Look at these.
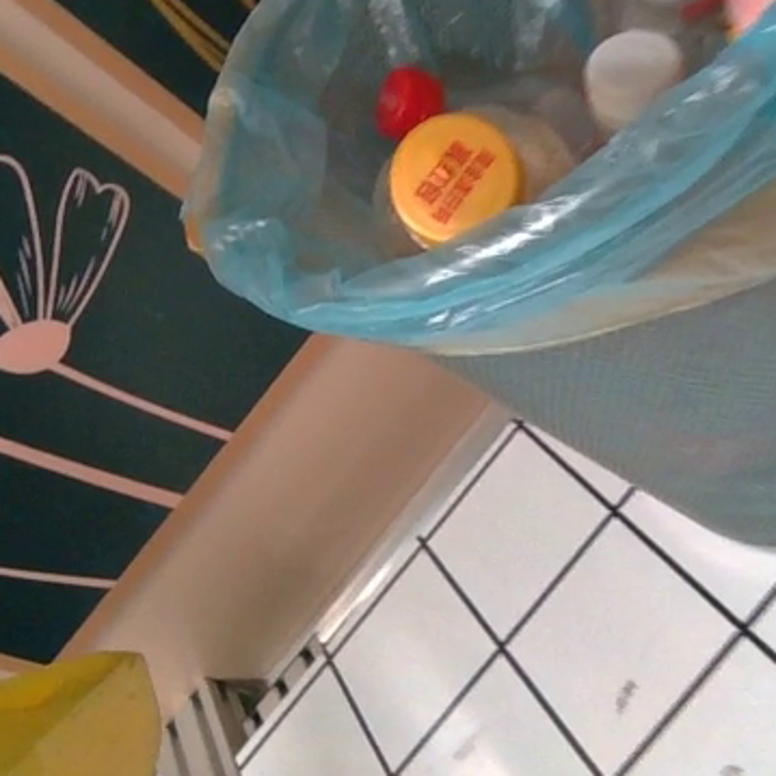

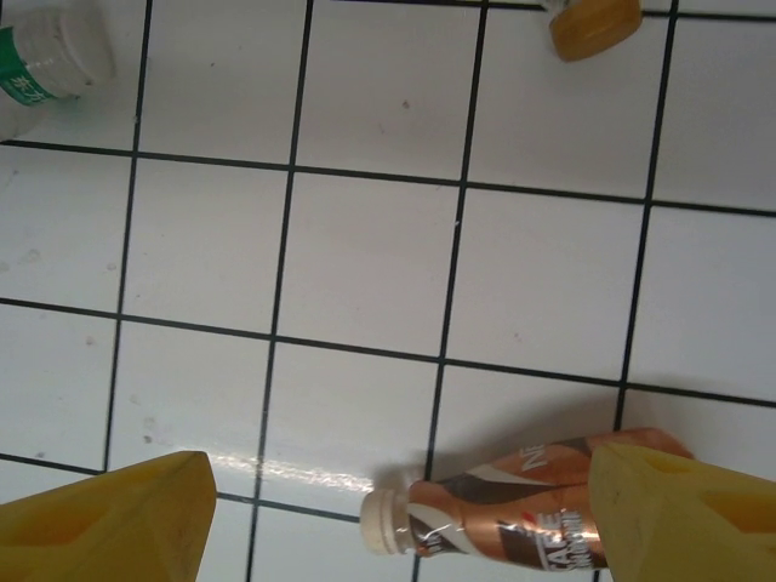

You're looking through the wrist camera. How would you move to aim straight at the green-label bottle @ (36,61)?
left 0.188 m; up 0.072 m
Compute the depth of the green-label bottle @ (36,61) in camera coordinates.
0.250 m
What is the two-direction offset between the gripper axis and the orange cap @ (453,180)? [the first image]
left 0.005 m; up 0.026 m
